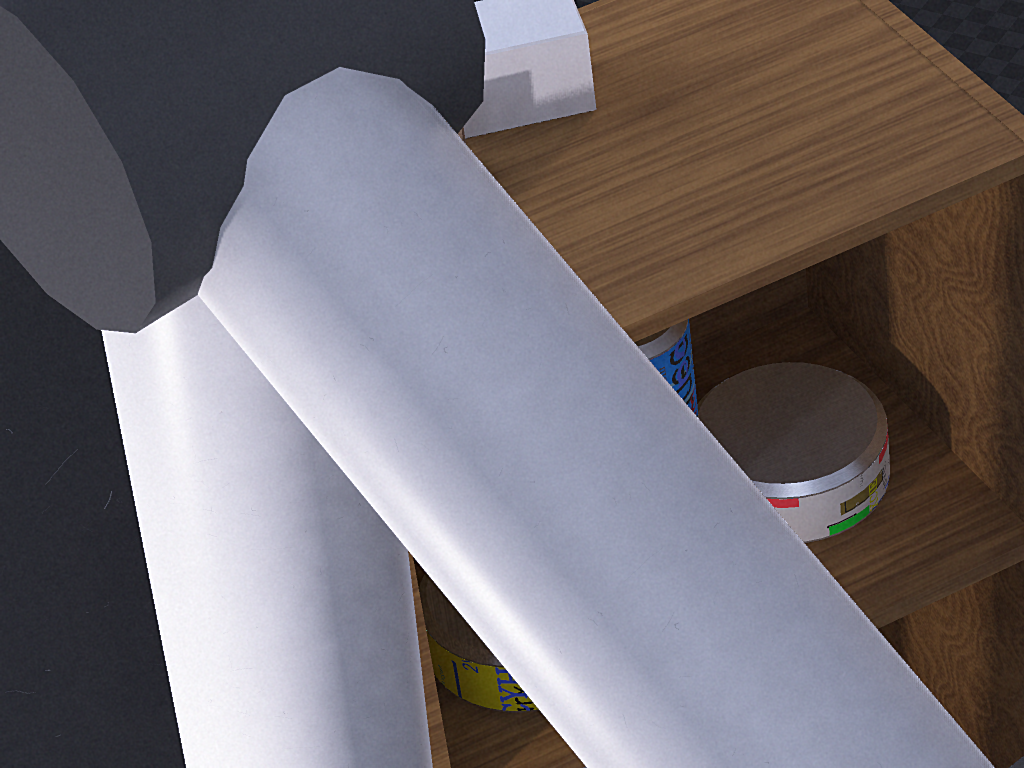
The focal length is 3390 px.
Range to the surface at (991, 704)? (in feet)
5.0 feet
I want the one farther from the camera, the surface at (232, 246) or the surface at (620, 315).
the surface at (620, 315)
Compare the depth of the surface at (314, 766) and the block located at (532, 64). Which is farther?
the block located at (532, 64)
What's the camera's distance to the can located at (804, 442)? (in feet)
4.7 feet
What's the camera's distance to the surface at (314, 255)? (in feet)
2.8 feet
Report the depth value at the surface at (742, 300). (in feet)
5.0 feet
